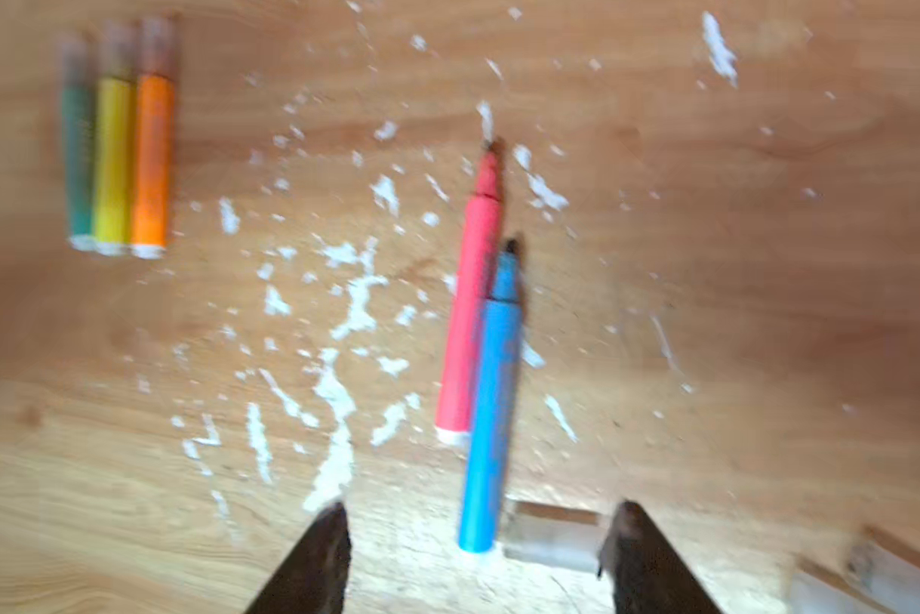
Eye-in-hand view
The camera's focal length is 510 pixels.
1. Between the capped green pen seen at (78,155) and the blue pen seen at (491,399), which sits closer to the tool tip?
the blue pen
2. does the gripper's pointing line pass within 5 cm of the pink-red pen seen at (469,312)
yes
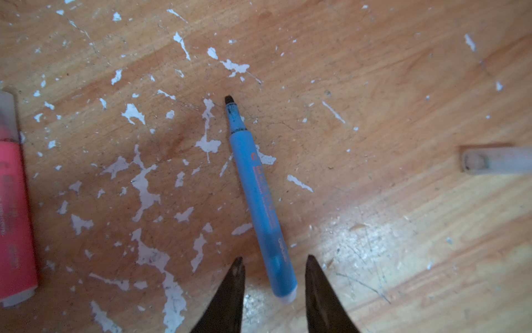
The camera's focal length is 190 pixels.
3. does the gripper's pointing line pass within 0.88 cm of the blue pen seen at (256,196)
no
